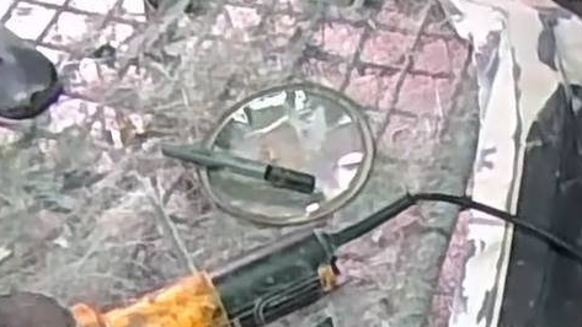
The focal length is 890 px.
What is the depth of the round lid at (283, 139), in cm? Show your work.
Edges: (197, 168), (372, 167)
Actual size across the line of sight ≈ 15.6 cm
Apparent size = √((372 − 197)² + (168 − 167)²) = 175 px
Distance = focal length × actual size ÷ apparent size = 890 × 15.6 ÷ 175 = 79.3 cm
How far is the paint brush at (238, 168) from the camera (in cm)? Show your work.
Edges: (161, 145), (315, 186)
Actual size across the line of sight ≈ 14.0 cm
Apparent size = √((315 − 161)² + (186 − 145)²) = 159 px
Distance = focal length × actual size ÷ apparent size = 890 × 14.0 ÷ 159 = 78.4 cm
